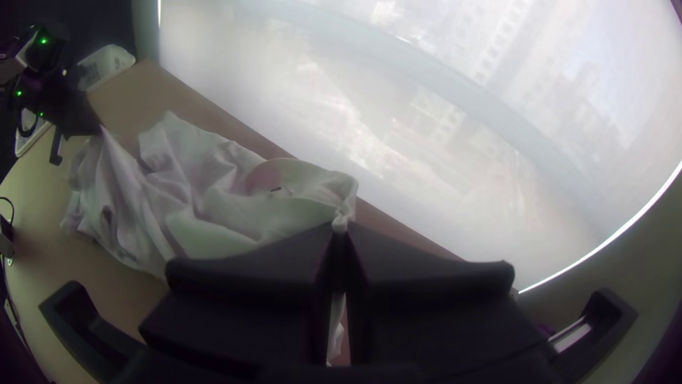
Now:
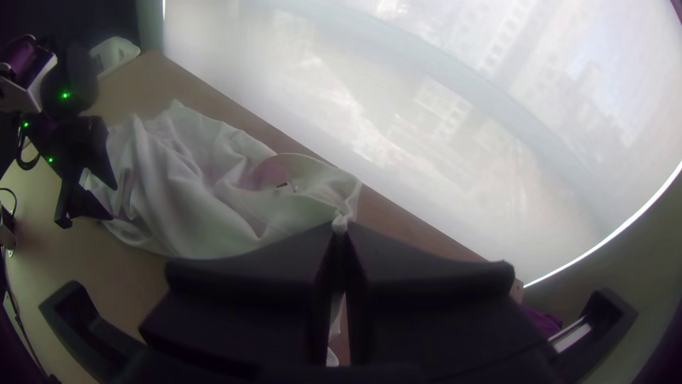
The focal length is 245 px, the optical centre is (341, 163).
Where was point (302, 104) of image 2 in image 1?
[297, 111]
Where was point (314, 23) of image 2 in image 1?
[307, 30]
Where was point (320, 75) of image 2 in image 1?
[314, 81]
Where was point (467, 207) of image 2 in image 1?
[465, 211]
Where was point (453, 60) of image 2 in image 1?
[449, 65]
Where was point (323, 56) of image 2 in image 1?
[317, 62]
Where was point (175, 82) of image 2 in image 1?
[170, 91]
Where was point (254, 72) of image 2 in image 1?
[249, 79]
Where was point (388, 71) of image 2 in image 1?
[383, 77]
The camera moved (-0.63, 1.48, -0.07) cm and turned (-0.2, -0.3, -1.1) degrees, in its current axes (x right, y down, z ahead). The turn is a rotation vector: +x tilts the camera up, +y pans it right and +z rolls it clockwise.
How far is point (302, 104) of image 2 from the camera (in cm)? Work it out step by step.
In image 1: (297, 111)
Lens distortion: small
Corrected for the turn = (297, 111) rotated by (0.2, 0.3, 1.1) degrees = (299, 109)
Disparity in y = 109 - 104 = 5 px, too small to triangulate
Depth by eye ≈ 70.4 cm
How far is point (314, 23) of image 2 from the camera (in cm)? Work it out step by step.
In image 1: (307, 30)
Lens distortion: too large to triangulate
Depth by eye ≈ 52.9 cm
